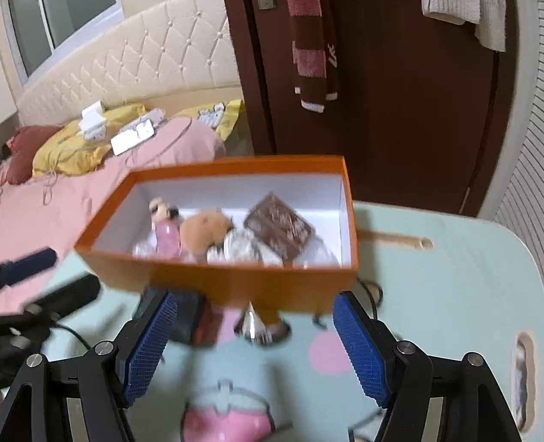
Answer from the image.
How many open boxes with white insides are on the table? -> There is one open box with a white inside.
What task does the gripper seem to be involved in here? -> Packing items into a box
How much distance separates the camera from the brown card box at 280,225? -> 21.6cm or so.
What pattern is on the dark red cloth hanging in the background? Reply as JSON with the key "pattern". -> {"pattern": "stripes"}
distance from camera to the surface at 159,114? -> Close to 76.5cm.
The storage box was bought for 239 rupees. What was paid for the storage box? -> 239 rupees
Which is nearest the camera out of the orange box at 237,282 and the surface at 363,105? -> It's the orange box at 237,282.
